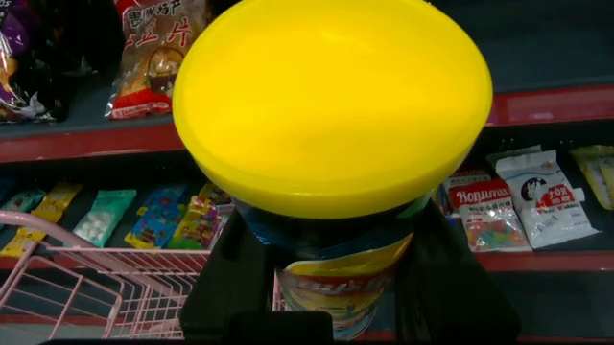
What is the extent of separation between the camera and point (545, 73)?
1.270 ft

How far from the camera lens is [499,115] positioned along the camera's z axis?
38.5 cm

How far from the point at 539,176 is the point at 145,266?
0.873 m

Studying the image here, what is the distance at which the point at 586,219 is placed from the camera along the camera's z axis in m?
0.662

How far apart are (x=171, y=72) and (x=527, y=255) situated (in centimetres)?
77.0

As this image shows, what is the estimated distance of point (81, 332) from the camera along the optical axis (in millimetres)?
1111

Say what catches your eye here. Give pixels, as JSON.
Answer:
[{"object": "yellow lid", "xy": [331, 97]}, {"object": "can", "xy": [339, 287]}]

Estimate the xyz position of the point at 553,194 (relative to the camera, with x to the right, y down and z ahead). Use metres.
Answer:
(0.548, 0.034, 0.686)

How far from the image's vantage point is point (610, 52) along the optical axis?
0.393 metres

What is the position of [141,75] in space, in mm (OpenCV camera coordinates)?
(-253, -159, 475)

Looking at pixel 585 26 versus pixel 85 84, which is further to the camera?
pixel 85 84

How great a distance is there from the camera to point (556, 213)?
0.670 metres

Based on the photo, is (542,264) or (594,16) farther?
(542,264)

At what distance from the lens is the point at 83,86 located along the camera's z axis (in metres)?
0.599

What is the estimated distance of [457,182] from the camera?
759 millimetres

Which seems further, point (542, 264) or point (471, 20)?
point (542, 264)

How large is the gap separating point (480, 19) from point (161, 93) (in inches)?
20.96

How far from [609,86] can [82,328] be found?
1527 millimetres
